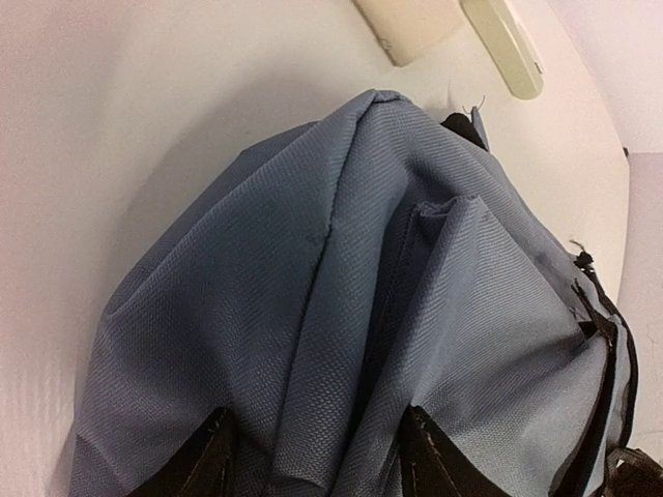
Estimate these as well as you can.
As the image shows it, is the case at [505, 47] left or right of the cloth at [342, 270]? right
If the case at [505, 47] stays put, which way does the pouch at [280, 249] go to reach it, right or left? right
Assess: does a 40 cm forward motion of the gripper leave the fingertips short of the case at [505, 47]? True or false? false
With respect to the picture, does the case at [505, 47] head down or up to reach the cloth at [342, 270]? down
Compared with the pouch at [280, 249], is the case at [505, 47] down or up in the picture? up
